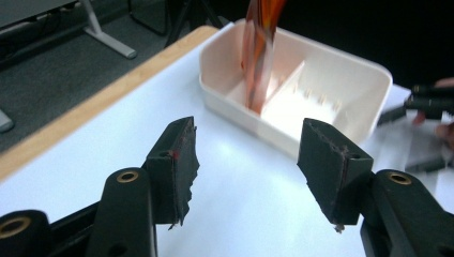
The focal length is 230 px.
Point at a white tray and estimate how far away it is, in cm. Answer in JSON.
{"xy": [333, 86], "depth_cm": 36.3}
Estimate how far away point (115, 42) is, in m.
1.508
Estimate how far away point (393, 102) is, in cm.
40.6
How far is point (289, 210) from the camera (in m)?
0.281
